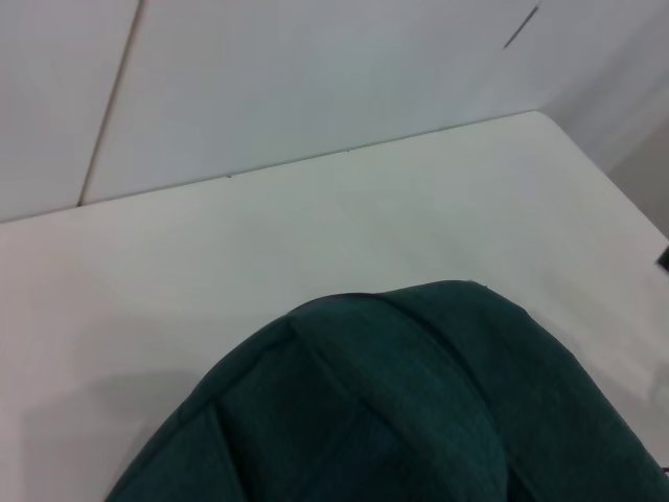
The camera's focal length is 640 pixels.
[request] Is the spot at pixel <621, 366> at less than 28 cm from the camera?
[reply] No.
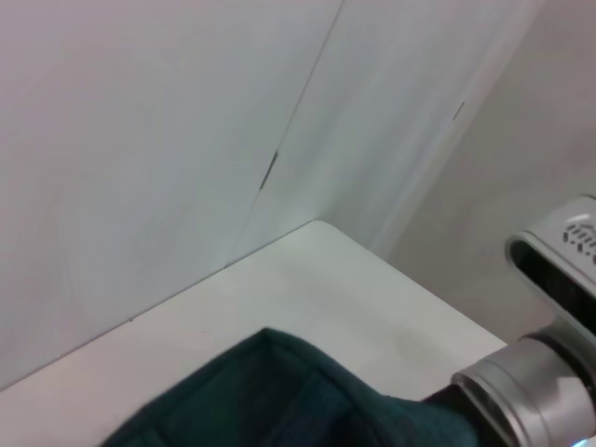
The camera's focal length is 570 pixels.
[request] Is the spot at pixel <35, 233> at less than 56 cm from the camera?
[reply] Yes.
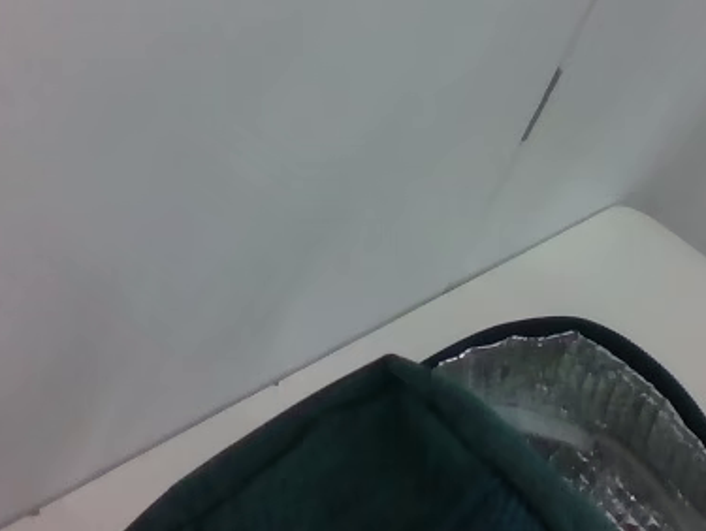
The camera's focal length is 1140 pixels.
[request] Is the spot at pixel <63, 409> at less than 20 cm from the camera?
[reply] No.
